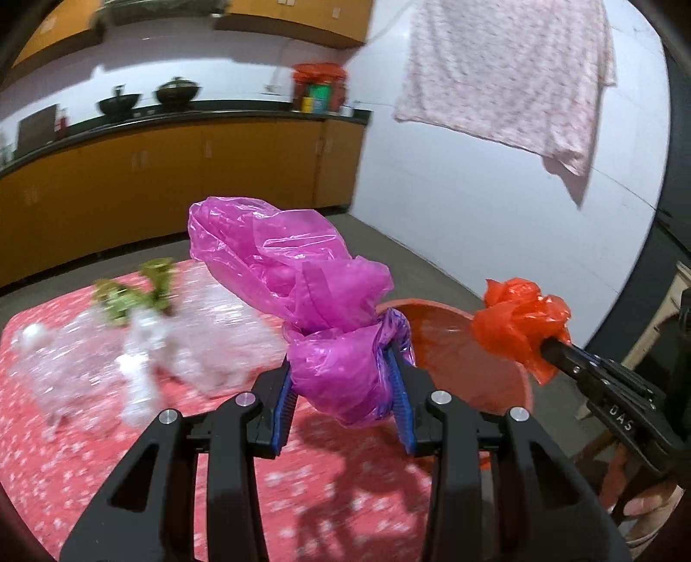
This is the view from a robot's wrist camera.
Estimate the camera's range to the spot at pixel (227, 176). 1.39m
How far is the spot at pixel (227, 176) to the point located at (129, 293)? 1.34m
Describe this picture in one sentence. A two-jawed black gripper holds a crumpled purple plastic bag in a kitchen, with more plastic bags on a red patterned cloth and another gripper at the right holding an orange bag.
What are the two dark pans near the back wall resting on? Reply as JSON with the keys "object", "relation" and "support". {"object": "two dark pans", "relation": "on", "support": "kitchen counter"}
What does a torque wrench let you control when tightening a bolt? How much torque is applied
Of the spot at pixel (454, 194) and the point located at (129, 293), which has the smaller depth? the point located at (129, 293)
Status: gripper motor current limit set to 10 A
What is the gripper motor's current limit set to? The gripper motor's current limit is set to 10 A.
